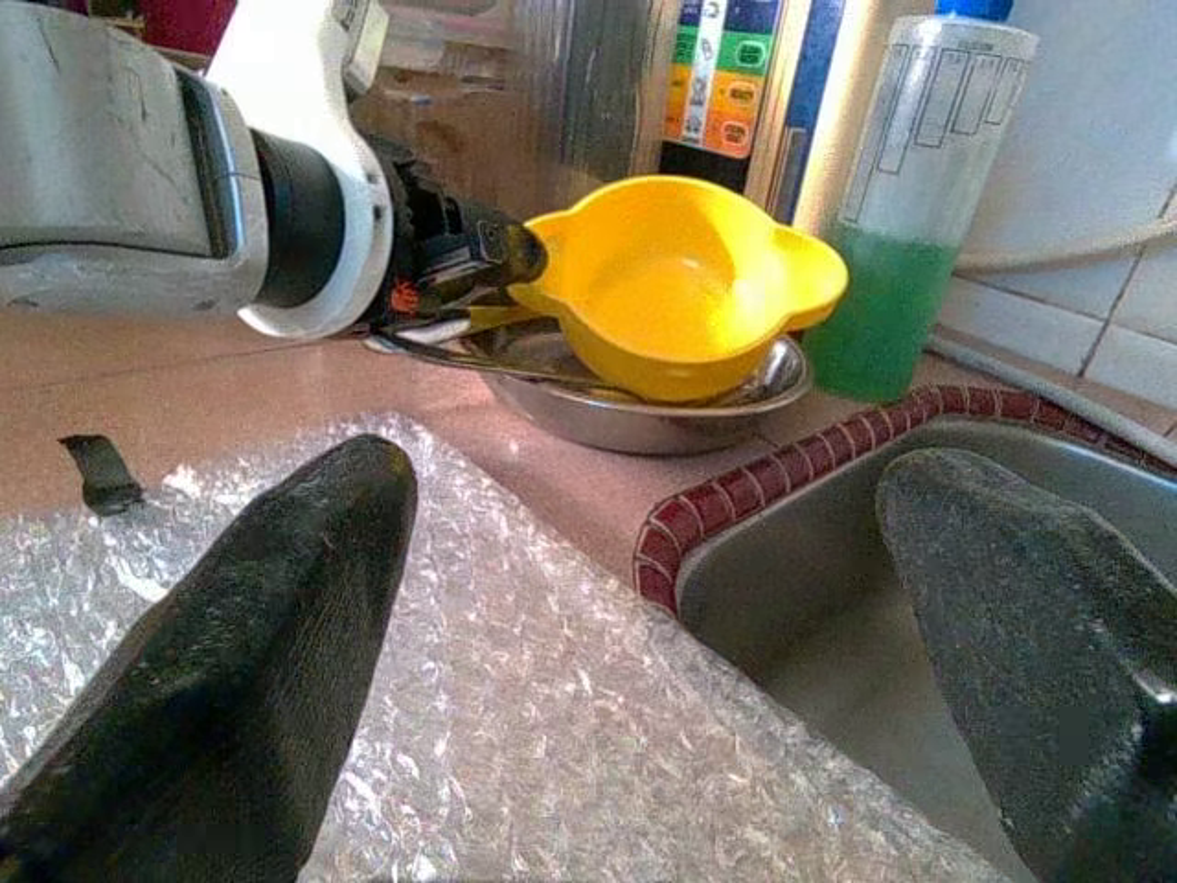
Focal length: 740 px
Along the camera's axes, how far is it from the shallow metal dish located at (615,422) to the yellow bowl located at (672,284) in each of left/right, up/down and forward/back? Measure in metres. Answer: 0.029 m to the right, 0.066 m up and 0.065 m forward
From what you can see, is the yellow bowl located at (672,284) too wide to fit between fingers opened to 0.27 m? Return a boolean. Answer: false
